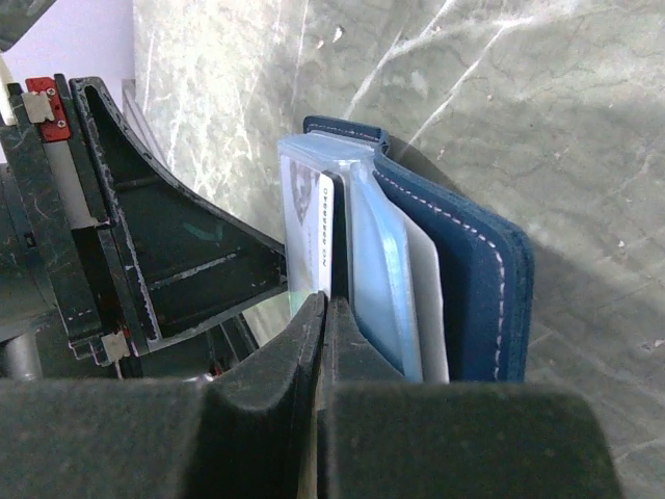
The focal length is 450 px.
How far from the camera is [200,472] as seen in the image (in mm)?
33

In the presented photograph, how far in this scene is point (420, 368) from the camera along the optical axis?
0.350ft

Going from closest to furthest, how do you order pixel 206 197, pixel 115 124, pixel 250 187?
pixel 115 124
pixel 250 187
pixel 206 197

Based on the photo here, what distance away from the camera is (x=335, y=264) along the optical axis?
134 mm

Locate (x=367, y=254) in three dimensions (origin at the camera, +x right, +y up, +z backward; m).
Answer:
(0.010, -0.001, -0.123)

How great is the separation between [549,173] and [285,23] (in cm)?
14.1

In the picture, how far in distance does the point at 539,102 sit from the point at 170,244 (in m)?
0.137

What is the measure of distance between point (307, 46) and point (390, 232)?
0.369ft

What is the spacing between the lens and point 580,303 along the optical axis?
0.110 m

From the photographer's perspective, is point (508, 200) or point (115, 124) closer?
point (508, 200)

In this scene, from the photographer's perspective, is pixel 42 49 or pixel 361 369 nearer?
pixel 361 369

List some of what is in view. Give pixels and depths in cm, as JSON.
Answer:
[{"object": "whitish credit card", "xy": [325, 229], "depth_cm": 13.5}, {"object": "blue cover", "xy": [478, 270], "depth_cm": 10.3}]

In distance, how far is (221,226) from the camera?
0.619ft

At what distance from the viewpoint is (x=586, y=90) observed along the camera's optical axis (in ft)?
0.325

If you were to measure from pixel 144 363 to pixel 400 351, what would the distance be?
0.833 feet

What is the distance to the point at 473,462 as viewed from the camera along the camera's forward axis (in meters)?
0.029

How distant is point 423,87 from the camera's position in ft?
0.458

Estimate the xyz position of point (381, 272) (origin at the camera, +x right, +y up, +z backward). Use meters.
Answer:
(0.013, -0.006, -0.118)
